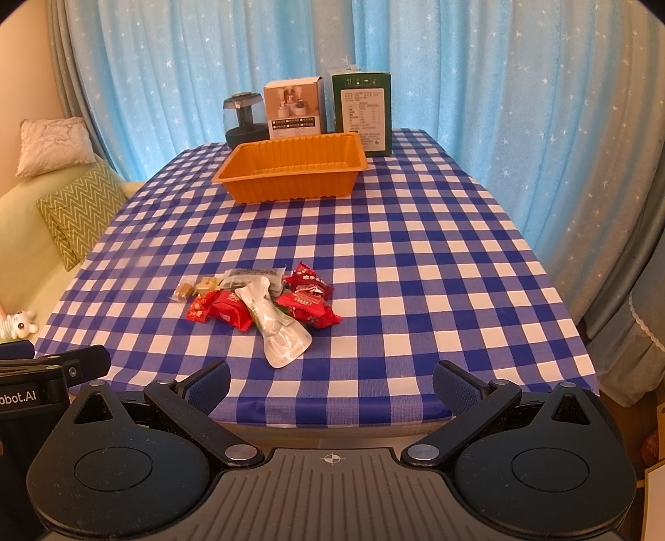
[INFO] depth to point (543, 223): 974 mm
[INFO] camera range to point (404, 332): 331 mm
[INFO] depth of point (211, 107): 1009 mm
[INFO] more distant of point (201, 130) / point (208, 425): point (201, 130)
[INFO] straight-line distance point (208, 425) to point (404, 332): 287 mm
